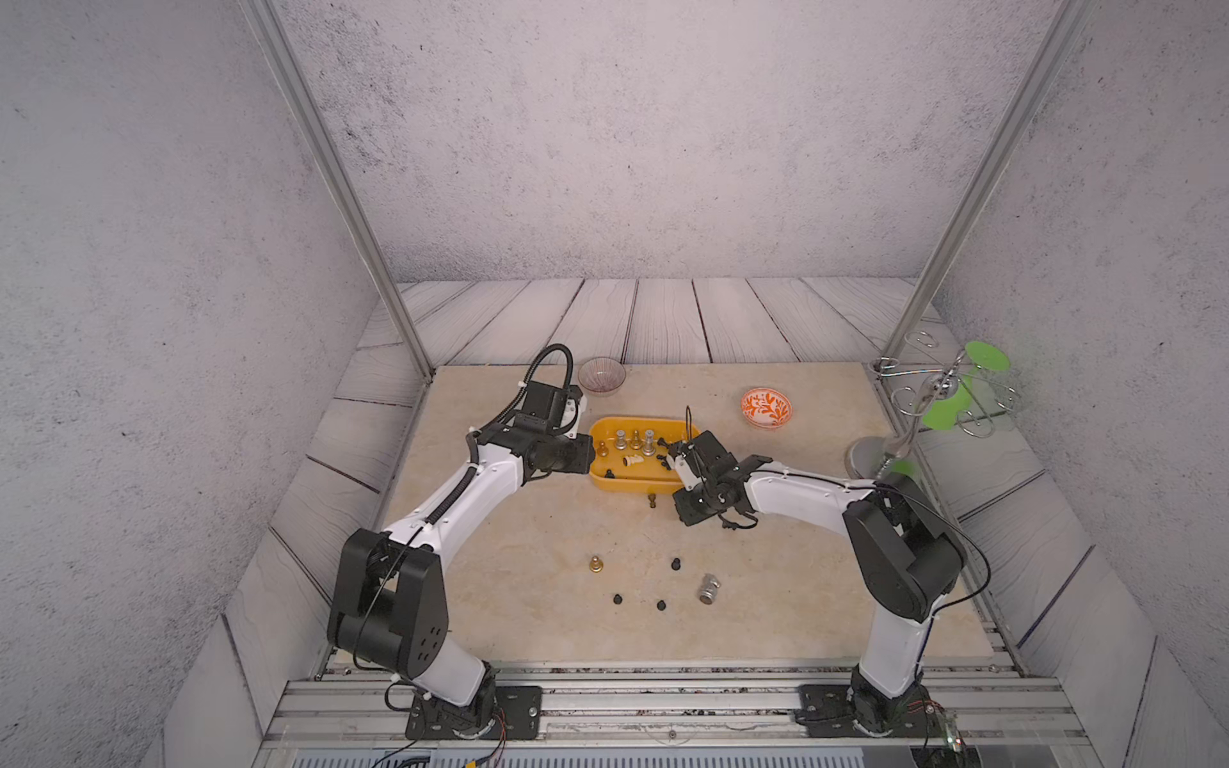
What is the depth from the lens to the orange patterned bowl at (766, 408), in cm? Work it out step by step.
Edge pixels: (741, 408), (792, 408)
Actual size ≈ 11.3 cm
Size in the image = 792 - 741 = 51 px
Focal length ≈ 480 px
Distance = focal length × actual size / size in the image = 480 × 11.3 / 51 = 106.4 cm
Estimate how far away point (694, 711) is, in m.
0.757
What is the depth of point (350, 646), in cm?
45.3
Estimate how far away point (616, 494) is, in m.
1.006
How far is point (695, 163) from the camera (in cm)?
89.3
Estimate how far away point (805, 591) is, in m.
0.873
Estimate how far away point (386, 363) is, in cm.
109.2
